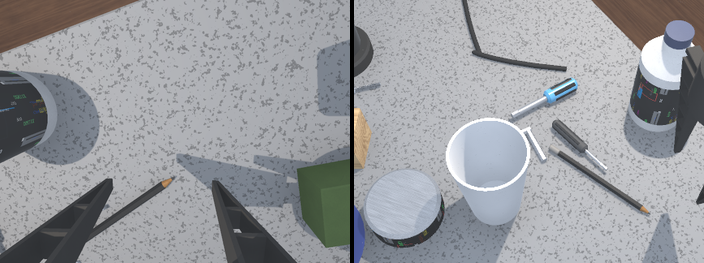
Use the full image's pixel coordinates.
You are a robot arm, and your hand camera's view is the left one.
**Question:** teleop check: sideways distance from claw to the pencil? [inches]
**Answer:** left: 1.4

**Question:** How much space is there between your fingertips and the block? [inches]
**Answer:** 4.9

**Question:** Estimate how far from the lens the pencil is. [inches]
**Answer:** 8.5

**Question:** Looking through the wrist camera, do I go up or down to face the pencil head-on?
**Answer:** down

